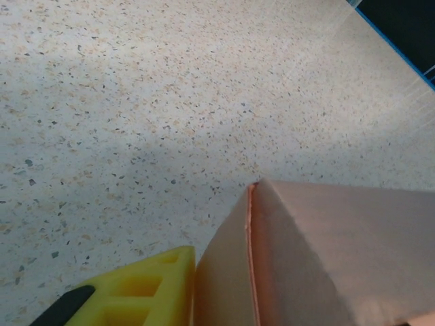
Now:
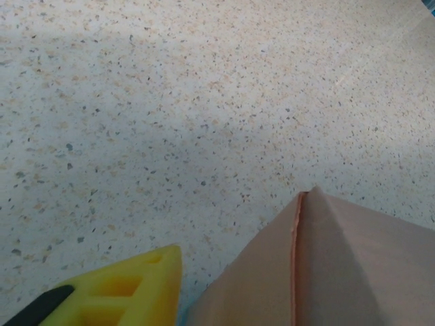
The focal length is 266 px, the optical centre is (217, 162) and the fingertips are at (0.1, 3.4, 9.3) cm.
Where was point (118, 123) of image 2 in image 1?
[78, 133]
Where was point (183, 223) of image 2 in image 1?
[159, 223]
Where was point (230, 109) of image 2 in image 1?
[189, 108]
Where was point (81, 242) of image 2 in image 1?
[56, 257]
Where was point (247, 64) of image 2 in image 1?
[199, 65]
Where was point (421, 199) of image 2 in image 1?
[370, 171]
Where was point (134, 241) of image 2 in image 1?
[112, 247]
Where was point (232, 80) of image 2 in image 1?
[187, 81]
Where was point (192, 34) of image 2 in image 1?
[142, 41]
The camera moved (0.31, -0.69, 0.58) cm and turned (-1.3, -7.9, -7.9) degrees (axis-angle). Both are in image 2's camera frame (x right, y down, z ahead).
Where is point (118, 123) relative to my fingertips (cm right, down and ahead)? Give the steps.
In image 1: (78, 133)
Lens distortion: small
Corrected for the turn = (78, 133) rotated by (1.3, 7.9, 7.9) degrees = (127, 113)
Disparity in y = 113 - 123 = -10 px
Pixels from centre = 113 - 162 = -49 px
Depth = (focal length * move down - pixels from centre * move ahead) / disparity = (266 * (-0.69) - (-49) * 0.58) / (-10) = (-183.54 - (-28.42)) / (-10) = -155.12 / (-10) = 15.5 cm
Right of the camera = (x - centre x) * depth / focal length = (118 - 217) * 15.5 / 266 = -5.8 cm
Down from the camera = (y - centre y) * depth / focal length = (123 - 162) * 15.5 / 266 = -2.3 cm
From the fingertips = (right, down, depth) - fingertips = (-5.8, -2.3, 15.5) - (0.1, 3.4, 9.3) = (-5.9, -5.7, 6.2) cm
Would the fingertips close on that exact spot? no
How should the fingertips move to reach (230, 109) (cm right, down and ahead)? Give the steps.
In image 1: (189, 108)
Lens distortion: small
Corrected for the turn = (189, 108) rotated by (1.3, 7.9, 7.9) degrees = (234, 101)
Disparity in y = 101 - 109 = -8 px, too small to triangulate
Estimated depth ~ 20.6 cm
Right of the camera = (x - centre x) * depth / focal length = (230 - 217) * 20.6 / 266 = 1.0 cm
Down from the camera = (y - centre y) * depth / focal length = (109 - 162) * 20.6 / 266 = -4.1 cm
From the fingertips = (right, down, depth) - fingertips = (1.0, -4.1, 20.6) - (0.1, 3.4, 9.3) = (0.9, -7.5, 11.3) cm
Would the fingertips close on that exact spot? no
